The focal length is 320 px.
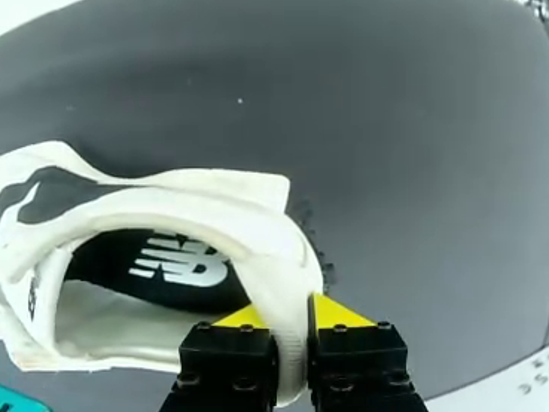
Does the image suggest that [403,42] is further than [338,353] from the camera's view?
Yes

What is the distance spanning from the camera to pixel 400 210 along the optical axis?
0.703ft

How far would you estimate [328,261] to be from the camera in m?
0.218

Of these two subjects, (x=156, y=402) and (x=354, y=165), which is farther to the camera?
(x=156, y=402)

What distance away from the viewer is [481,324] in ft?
0.765

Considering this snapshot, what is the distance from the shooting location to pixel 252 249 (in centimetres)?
11.2

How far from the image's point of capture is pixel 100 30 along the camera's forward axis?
0.189 metres

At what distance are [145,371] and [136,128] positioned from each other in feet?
0.660

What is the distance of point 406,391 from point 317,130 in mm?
170

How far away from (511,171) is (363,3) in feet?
0.610

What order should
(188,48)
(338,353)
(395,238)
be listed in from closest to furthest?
(338,353), (188,48), (395,238)

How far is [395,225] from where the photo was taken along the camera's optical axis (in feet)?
0.708

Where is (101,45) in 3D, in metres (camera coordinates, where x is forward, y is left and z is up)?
(0.191, 0.135, 0.118)

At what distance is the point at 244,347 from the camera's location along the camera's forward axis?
8.5 centimetres

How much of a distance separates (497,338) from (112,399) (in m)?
0.385

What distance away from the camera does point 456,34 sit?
0.194m

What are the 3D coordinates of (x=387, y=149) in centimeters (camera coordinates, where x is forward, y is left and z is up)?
(20.7, -7.9, 3.9)

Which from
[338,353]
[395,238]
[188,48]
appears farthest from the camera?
[395,238]

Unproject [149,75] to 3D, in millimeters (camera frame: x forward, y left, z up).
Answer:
(196, 90, 90)

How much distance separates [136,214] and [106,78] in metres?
0.148

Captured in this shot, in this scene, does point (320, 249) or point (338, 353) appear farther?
point (320, 249)

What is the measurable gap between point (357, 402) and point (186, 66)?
21.1 cm

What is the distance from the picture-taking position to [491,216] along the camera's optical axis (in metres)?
0.217
